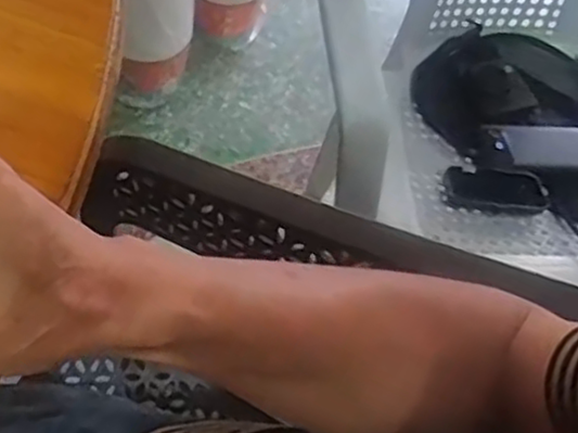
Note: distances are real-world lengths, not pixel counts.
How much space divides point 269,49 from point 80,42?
105.7 cm

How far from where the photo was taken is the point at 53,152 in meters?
0.40

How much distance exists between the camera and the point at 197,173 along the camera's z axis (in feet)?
1.71

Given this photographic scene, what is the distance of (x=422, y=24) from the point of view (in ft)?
3.13

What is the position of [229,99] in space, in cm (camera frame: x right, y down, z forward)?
(-11.7, -22.9, 139.7)

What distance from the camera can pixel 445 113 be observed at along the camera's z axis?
0.93 metres

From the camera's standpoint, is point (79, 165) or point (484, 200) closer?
point (79, 165)

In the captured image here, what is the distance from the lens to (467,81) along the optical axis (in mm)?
942

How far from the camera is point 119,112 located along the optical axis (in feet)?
4.29

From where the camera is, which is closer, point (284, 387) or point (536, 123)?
point (284, 387)

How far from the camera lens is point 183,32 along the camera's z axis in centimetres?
122.9

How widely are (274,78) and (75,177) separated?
1.08 meters

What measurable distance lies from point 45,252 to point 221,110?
3.849 feet

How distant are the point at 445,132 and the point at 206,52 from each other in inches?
25.69

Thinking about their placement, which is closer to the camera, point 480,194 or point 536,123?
point 480,194

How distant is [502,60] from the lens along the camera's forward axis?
993 millimetres

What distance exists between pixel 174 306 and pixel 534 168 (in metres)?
0.71

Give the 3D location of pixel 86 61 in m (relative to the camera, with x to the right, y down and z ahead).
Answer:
(-0.128, -0.098, 0.438)

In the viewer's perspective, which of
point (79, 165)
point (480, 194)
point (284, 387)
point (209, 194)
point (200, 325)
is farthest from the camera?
point (480, 194)

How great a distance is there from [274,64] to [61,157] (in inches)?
43.13

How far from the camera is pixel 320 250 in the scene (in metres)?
0.51

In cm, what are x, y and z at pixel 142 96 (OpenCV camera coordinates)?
(-27.7, -22.7, 133.0)

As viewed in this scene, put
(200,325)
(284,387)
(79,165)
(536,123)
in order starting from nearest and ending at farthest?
1. (200,325)
2. (284,387)
3. (79,165)
4. (536,123)
